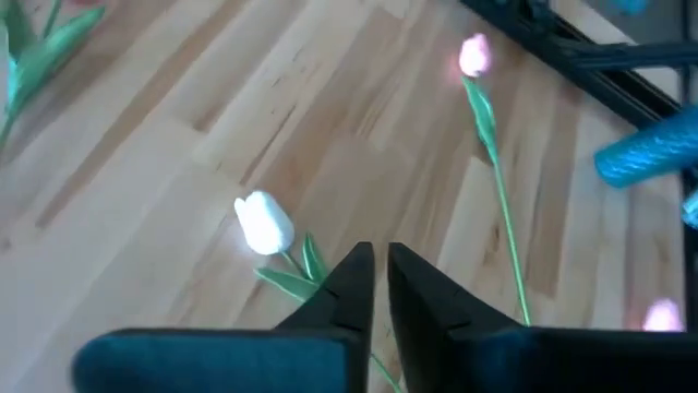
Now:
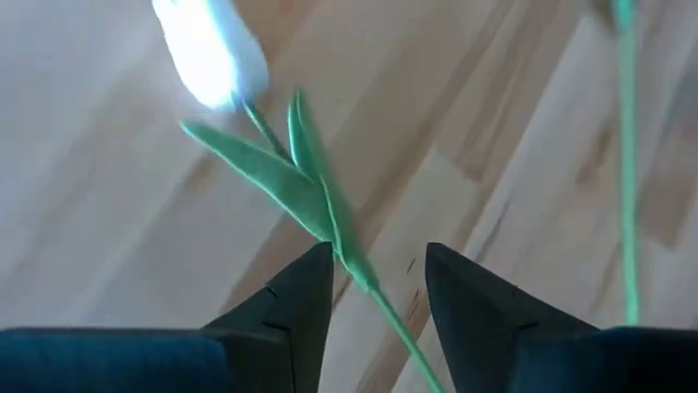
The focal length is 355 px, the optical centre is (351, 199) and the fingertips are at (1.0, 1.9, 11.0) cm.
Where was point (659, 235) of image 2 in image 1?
[542, 290]
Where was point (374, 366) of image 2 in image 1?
out of view
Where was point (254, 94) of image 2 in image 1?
[288, 245]
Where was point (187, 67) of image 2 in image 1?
[252, 235]
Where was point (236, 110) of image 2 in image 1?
[275, 253]
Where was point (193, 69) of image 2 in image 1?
[257, 238]
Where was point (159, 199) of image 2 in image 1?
[235, 313]
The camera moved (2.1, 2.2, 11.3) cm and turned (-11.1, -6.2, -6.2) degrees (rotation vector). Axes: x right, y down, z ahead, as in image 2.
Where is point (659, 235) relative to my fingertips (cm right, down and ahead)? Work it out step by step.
Same point in image 1: (542, 290)
Lens distortion: small
Without the rotation = (542, 290) rotated by (11.1, 6.2, 6.2) degrees = (579, 245)
Disparity in x = 579 - 659 = -80 px
Pixels from centre = 579 - 351 = 228 px
Depth = (focal length * move right - pixels from centre * move ahead) / disparity = (355 * 2.1 - 228 * 11.3) / (-80) = (745.5 - 2576.4) / (-80) = -1830.9 / (-80) = 22.9 cm
Right of the camera ≈ 20.2 cm
Down from the camera ≈ 2.3 cm
Offset = (right, down, depth) - fingertips = (20.2, 2.3, 22.9) - (1.0, 1.9, 11.0) = (19.2, 0.4, 11.9) cm
Between the fingers? no
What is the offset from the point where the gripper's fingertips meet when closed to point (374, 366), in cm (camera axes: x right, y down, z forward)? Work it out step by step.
Same point in image 1: out of view, so can't triangulate
Estimated depth ≈ 16.4 cm
Right of the camera = (x - centre x) * depth / focal length = (374 - 351) * 16.4 / 355 = 1.1 cm
Down from the camera = (y - centre y) * depth / focal length = (366 - 199) * 16.4 / 355 = 7.7 cm
Offset = (right, down, depth) - fingertips = (1.1, 7.7, 16.4) - (1.0, 1.9, 11.0) = (0.1, 5.8, 5.4) cm
Between the fingers? no
